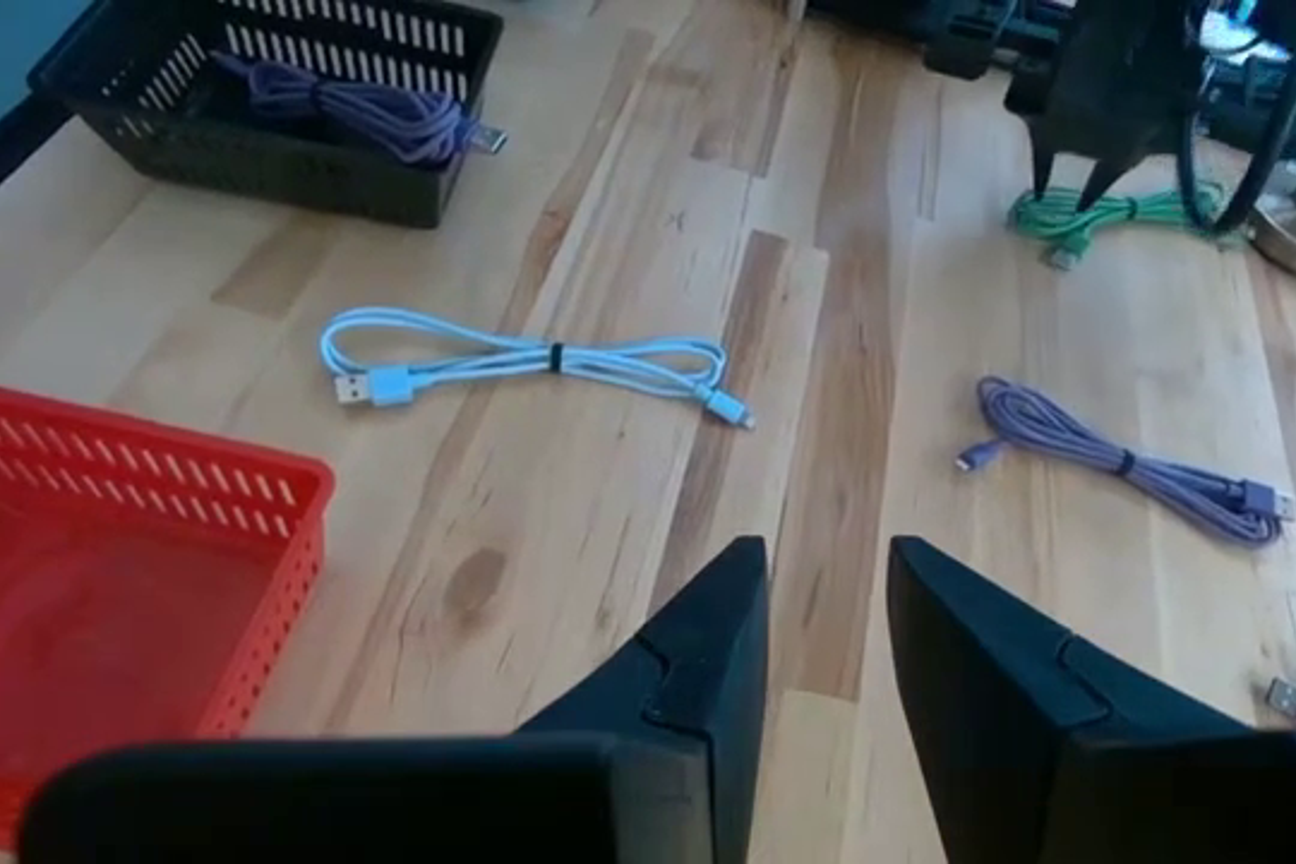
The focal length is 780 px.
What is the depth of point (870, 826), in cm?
28.1
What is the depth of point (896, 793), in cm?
28.9
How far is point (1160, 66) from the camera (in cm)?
34.1
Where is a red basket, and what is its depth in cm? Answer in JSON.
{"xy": [150, 519], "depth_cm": 27.4}
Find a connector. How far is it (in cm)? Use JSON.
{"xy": [382, 387], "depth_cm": 31.3}
